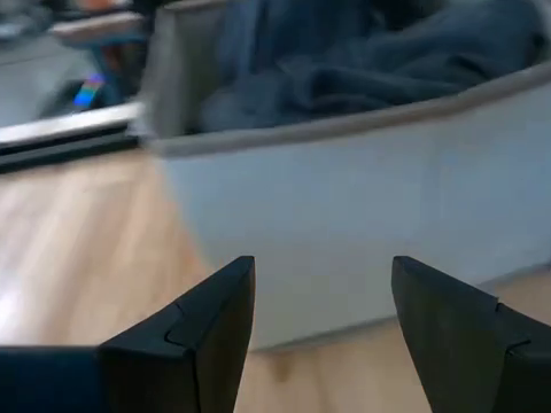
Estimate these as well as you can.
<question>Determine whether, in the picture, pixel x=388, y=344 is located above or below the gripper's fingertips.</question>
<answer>below</answer>
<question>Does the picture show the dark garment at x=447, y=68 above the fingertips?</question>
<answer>yes</answer>
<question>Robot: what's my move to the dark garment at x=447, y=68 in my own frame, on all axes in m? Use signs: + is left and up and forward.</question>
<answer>-0.091, +0.060, +0.170</answer>
